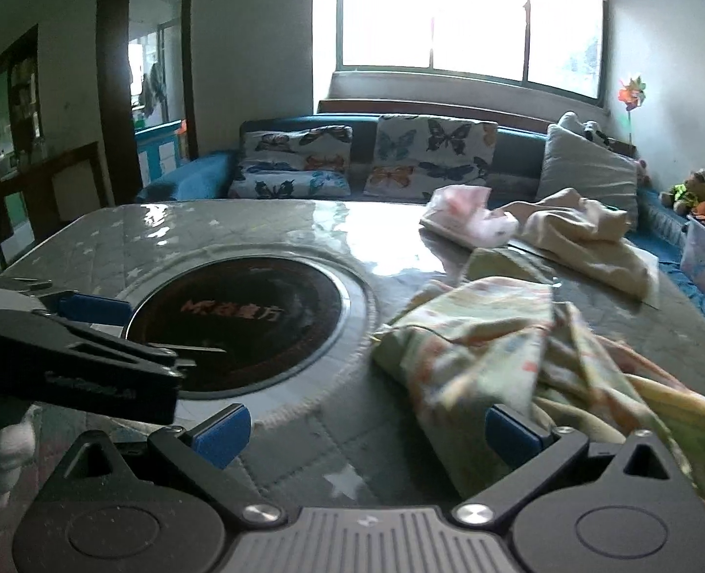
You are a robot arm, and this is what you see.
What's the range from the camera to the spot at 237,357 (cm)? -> ~29.0cm
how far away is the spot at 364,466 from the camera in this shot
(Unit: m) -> ~0.194m
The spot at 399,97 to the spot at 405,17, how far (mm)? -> ~708mm
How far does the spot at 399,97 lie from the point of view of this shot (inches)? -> ~90.6in
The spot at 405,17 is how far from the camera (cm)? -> ~214.6cm
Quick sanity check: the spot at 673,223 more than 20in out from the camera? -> Yep
